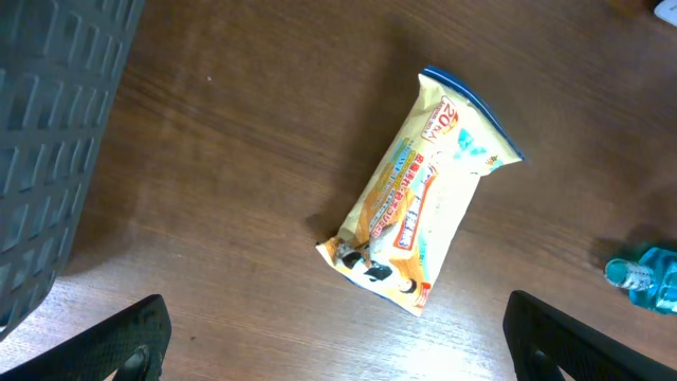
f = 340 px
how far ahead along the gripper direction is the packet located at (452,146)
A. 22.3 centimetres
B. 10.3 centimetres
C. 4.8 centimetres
A. 22.3 centimetres
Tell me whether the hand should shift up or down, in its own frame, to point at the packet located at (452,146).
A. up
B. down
B. down
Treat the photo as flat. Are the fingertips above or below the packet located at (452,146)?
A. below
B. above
A. below
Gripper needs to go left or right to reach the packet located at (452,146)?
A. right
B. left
A. right
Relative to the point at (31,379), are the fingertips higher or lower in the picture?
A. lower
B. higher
B. higher
